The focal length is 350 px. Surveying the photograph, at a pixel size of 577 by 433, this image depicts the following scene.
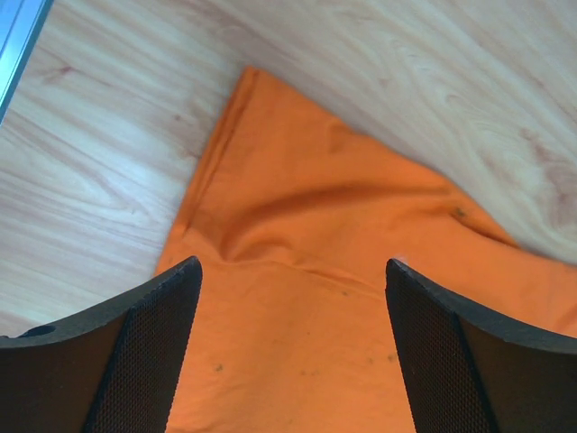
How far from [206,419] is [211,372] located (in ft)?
0.16

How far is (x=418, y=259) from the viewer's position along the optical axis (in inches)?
12.05

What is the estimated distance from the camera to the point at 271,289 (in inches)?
11.10

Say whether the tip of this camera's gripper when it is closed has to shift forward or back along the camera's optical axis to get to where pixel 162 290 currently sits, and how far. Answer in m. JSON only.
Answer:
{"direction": "back", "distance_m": 0.043}

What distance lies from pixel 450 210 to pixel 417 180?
0.152 ft

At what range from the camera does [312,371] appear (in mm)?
316

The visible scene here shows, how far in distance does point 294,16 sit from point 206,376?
28.1cm

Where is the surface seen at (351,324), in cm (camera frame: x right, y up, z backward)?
(5.0, -9.3, -31.2)

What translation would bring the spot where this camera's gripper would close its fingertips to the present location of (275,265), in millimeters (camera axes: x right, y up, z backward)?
(-14, -16, -128)

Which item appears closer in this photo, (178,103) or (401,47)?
(178,103)

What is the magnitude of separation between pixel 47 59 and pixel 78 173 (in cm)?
6.8

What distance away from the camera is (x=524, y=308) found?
1.171 feet

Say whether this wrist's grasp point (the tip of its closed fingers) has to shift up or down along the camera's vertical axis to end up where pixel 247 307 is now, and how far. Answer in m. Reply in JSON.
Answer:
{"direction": "down", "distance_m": 0.050}

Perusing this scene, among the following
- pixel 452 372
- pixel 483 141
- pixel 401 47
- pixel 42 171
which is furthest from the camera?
pixel 483 141

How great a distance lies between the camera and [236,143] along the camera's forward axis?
0.788 feet

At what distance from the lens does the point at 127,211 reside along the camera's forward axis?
9.40 inches

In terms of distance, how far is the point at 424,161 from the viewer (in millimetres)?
286

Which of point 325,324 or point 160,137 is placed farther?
point 325,324

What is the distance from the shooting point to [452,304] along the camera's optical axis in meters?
0.09

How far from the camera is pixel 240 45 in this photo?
0.744ft

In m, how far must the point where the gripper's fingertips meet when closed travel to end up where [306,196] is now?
0.12

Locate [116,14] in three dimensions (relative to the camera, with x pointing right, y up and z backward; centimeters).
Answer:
(-10.5, 12.1, -20.5)

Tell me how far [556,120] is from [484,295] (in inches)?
6.72

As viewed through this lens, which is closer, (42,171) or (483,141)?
(42,171)

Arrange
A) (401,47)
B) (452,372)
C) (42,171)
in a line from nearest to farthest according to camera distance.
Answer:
(452,372), (42,171), (401,47)

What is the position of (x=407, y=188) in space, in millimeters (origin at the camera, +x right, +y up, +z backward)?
(89, 25, -278)

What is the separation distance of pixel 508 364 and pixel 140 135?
0.755ft
